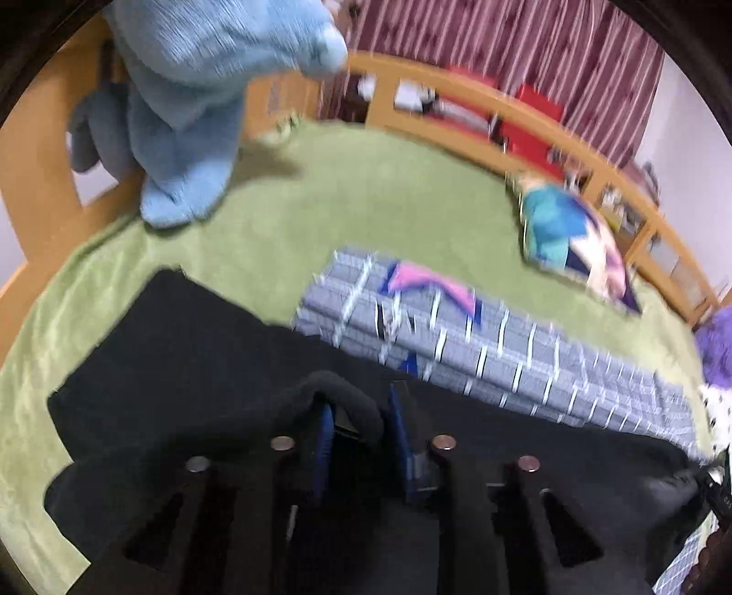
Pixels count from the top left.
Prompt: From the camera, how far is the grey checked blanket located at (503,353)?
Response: Approximately 24.9 centimetres.

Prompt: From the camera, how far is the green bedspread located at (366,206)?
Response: Approximately 42.3 centimetres.

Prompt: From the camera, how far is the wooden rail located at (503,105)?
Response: Approximately 49.8 centimetres.

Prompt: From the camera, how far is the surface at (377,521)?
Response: Approximately 16.1 centimetres.

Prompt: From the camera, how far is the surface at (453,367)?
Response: Approximately 23.9 centimetres.

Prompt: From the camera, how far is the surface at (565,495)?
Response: Approximately 5.0 centimetres.

